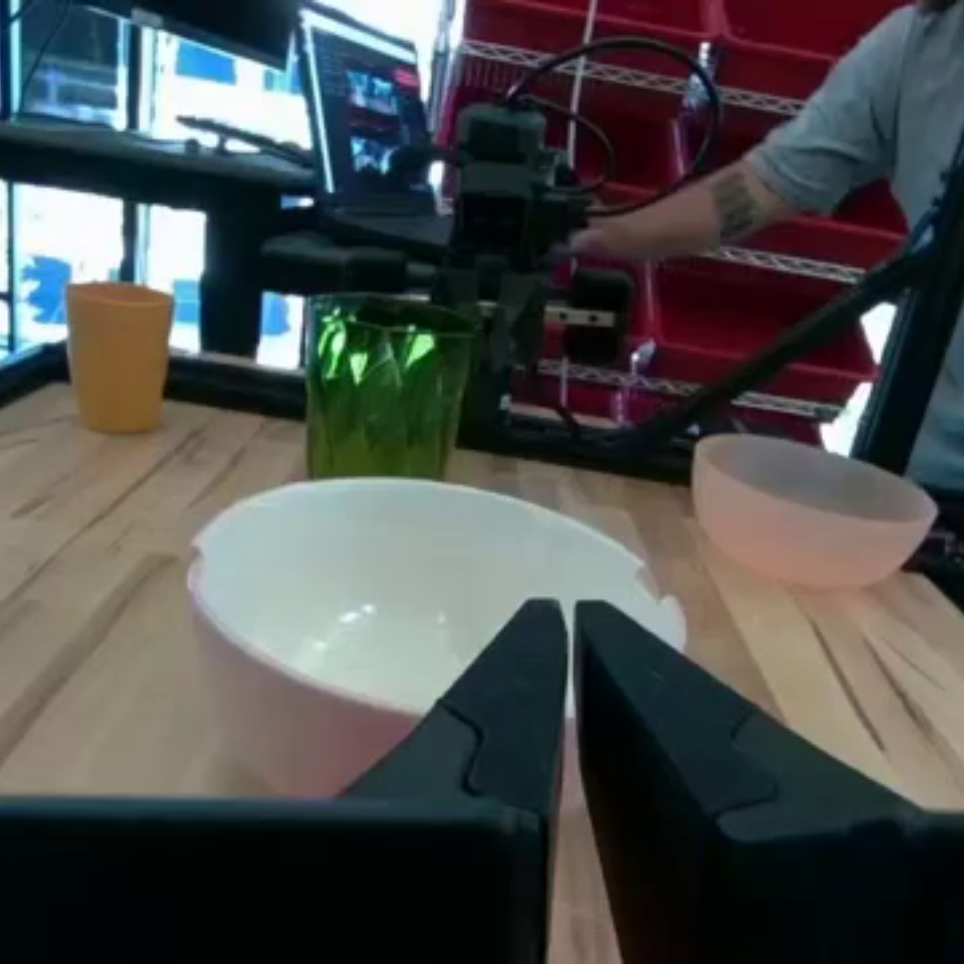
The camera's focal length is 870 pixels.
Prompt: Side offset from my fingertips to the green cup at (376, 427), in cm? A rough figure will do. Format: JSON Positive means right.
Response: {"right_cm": -7}

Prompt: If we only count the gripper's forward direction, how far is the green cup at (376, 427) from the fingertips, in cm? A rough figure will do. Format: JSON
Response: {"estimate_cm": 33}

